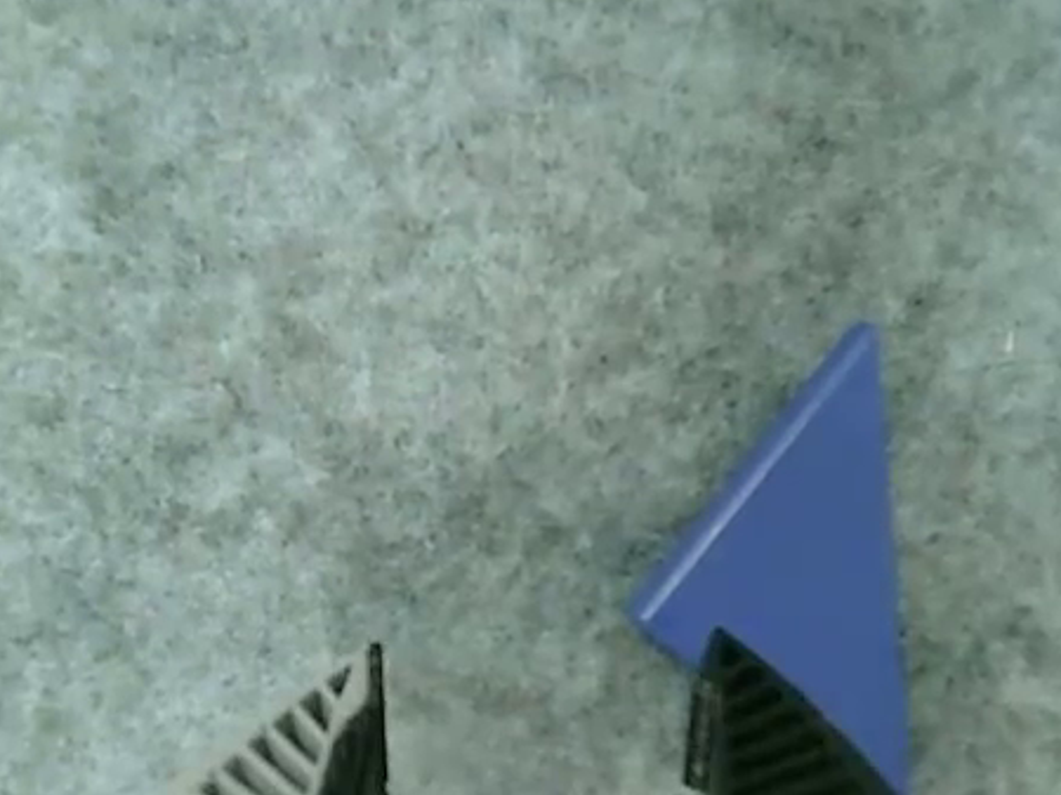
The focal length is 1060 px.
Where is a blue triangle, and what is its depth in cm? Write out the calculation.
Pixel: (781, 564)
Edge pixels: (649, 576), (894, 559)
Size in pixels = sqrt((894 - 649)**2 + (576 - 559)**2) = 246 px
Physical size ~ 3.2 cm
Distance from the camera = focal length * physical size / size in pixels = 1060 * 3.2 / 246 = 13.8 cm
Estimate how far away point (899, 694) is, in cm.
14.2
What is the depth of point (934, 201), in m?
0.14
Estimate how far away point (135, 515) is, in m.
0.14
